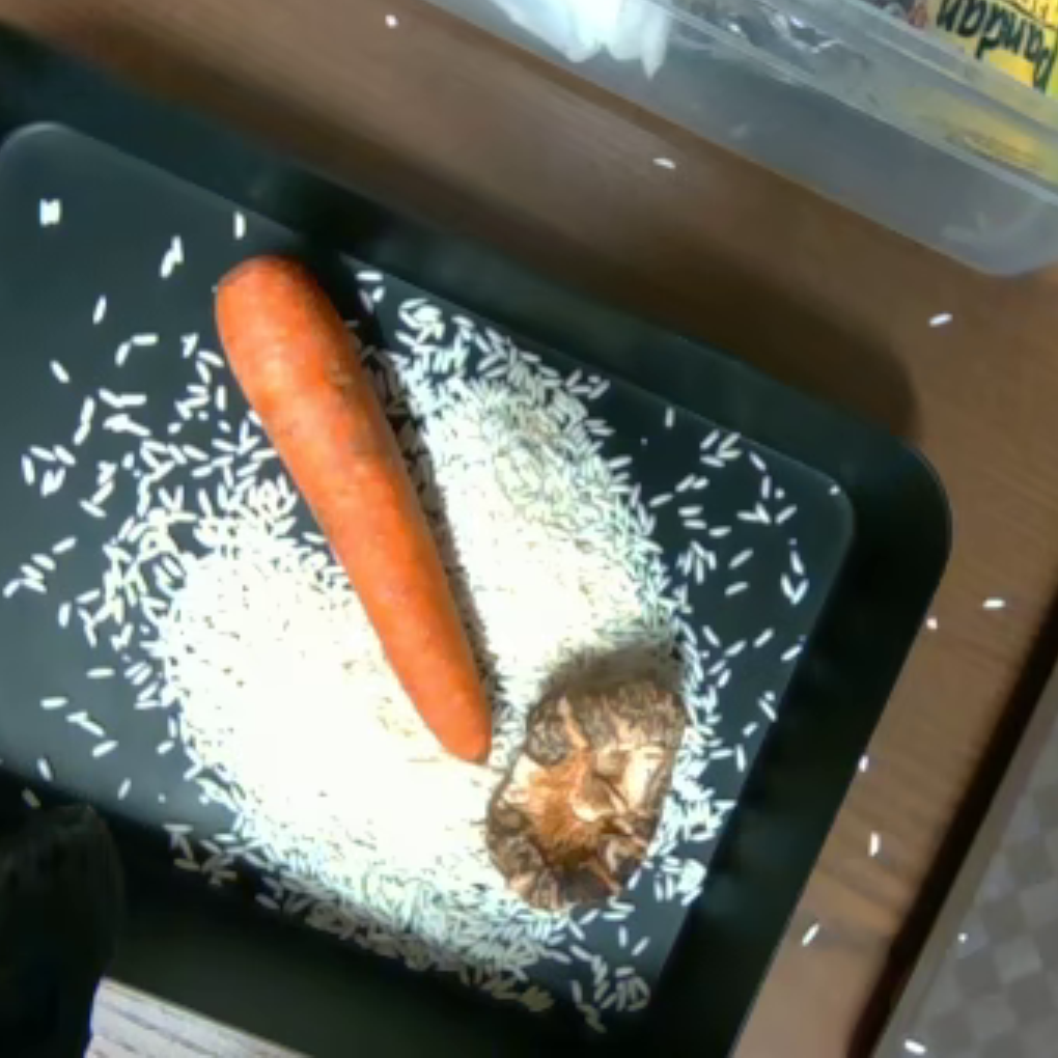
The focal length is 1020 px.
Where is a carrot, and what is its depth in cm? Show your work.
Location: (290, 353)
Opposite edges: (245, 262), (487, 746)
Span in the image = √((487 − 245)² + (746 − 262)²) = 541 px
Physical span ≈ 13.2 cm
Depth = focal length × physical span / span in the image = 1020 × 13.2 / 541 = 24.9 cm
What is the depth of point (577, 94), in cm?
27.5
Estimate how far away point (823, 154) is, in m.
0.262
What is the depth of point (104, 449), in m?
0.260
